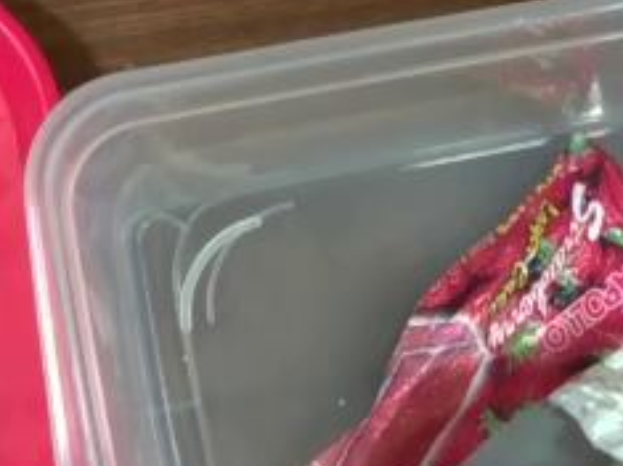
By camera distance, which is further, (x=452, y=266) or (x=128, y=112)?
(x=452, y=266)

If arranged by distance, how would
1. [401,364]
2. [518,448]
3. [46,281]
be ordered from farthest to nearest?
[518,448] → [401,364] → [46,281]

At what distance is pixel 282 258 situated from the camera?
25.1cm

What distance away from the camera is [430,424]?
23.4cm

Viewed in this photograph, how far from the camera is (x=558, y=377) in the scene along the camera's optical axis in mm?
242

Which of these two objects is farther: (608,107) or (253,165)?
(608,107)

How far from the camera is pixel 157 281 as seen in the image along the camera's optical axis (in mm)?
244

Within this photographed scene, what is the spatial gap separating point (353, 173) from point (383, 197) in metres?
0.011

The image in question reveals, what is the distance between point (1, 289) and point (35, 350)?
0.019 m

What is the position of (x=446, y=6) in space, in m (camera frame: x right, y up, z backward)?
(0.043, 0.071, -0.271)

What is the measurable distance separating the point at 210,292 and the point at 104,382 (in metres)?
0.099

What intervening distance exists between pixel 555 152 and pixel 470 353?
0.234 feet

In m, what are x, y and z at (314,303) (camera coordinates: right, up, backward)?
(0.001, -0.021, -0.251)

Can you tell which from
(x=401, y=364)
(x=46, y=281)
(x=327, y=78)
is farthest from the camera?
(x=401, y=364)

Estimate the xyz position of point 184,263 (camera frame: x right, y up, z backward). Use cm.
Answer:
(-3.6, -0.9, -24.6)

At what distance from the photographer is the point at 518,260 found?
0.246 m

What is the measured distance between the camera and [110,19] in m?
0.254

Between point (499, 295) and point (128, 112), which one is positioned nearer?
point (128, 112)

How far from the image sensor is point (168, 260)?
0.245 meters

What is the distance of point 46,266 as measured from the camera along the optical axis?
0.143 meters

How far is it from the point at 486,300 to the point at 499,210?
34 mm

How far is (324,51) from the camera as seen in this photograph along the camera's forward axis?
0.538ft

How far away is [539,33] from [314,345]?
113 millimetres
